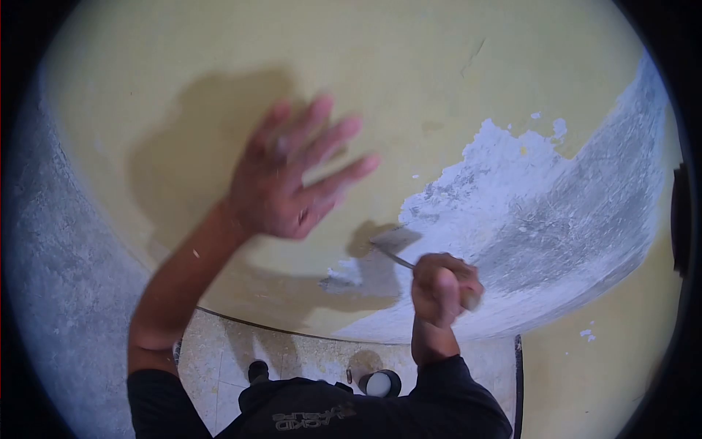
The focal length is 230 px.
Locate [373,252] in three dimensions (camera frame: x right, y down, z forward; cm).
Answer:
(4.3, 5.3, 35.9)

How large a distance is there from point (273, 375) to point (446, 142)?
148.7 cm

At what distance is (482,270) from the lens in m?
0.40

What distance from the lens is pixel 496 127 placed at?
164mm

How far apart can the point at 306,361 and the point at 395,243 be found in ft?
4.13

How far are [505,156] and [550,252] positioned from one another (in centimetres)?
34.3

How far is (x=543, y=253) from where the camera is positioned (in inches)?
13.24

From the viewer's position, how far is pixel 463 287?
19.2cm

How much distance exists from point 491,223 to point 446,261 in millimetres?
131

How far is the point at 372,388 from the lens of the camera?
1022 mm

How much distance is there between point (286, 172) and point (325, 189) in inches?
1.33

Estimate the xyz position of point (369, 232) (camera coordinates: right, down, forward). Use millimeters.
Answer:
(33, 18, 317)

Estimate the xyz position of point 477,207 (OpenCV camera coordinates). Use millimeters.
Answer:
(169, -16, 254)

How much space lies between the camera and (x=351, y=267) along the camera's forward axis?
1.360ft

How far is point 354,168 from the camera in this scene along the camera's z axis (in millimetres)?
170

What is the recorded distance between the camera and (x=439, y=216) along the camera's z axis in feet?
0.91

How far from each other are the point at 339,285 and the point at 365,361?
3.795 feet

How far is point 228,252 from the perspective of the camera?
219 millimetres
